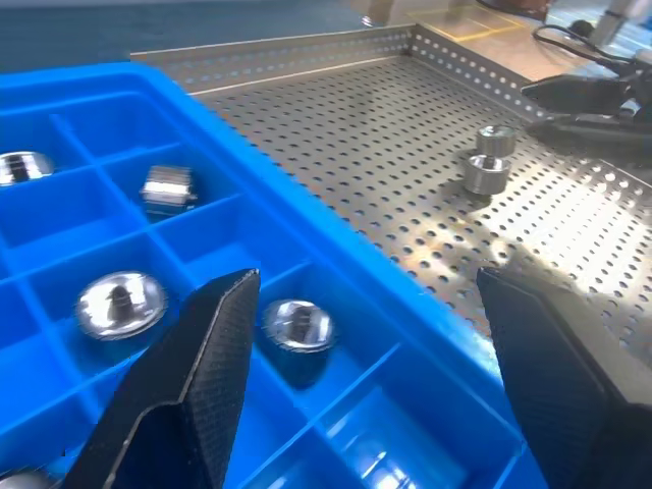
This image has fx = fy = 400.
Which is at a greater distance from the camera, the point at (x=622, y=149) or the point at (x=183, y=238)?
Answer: the point at (x=622, y=149)
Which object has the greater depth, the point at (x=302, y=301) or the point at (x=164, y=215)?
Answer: the point at (x=164, y=215)
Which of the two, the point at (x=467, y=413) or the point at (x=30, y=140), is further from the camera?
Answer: the point at (x=30, y=140)
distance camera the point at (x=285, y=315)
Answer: 0.173 m
